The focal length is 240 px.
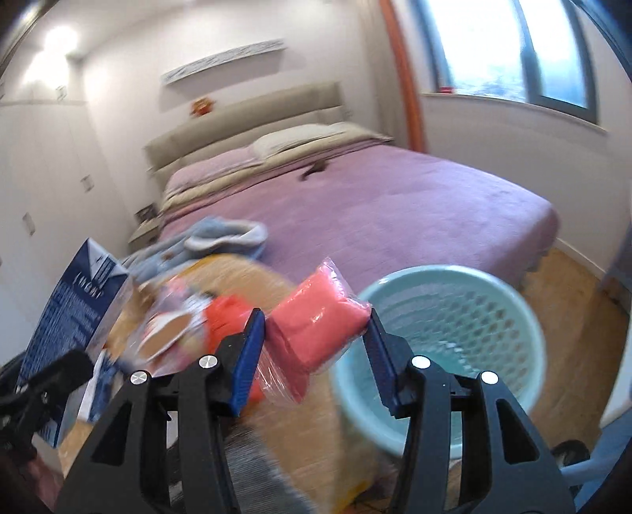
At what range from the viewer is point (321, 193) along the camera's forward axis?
3.677 feet

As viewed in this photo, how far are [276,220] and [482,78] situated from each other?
1.871 metres

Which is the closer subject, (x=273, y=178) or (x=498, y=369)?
(x=498, y=369)

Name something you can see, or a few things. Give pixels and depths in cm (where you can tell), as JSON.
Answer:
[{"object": "light green mesh basket", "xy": [454, 344]}, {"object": "orange bag", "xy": [229, 316], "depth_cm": 24.5}, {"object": "purple bed", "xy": [395, 206], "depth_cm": 86.8}, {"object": "milk carton", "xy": [75, 316]}, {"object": "pink wrapped packet", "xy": [316, 332], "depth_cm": 10.9}]

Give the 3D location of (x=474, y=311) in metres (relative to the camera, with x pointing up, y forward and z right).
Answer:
(-0.086, 0.318, 0.250)

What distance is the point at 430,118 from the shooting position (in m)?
1.772

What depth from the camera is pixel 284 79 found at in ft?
6.181

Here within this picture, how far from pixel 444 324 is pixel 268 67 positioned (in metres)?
2.463

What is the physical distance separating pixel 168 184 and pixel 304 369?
1894 millimetres

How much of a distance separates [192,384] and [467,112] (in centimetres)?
212.3

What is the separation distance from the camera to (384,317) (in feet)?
1.160

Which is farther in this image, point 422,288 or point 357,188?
point 357,188

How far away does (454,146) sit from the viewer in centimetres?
166.7

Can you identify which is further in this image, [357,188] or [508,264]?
[357,188]

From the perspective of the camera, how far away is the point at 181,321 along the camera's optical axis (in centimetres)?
23.7

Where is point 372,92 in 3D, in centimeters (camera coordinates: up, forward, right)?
(180.4, 219.6, 61.8)

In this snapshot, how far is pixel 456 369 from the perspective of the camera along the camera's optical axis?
1.187 ft

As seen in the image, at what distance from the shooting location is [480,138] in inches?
54.46
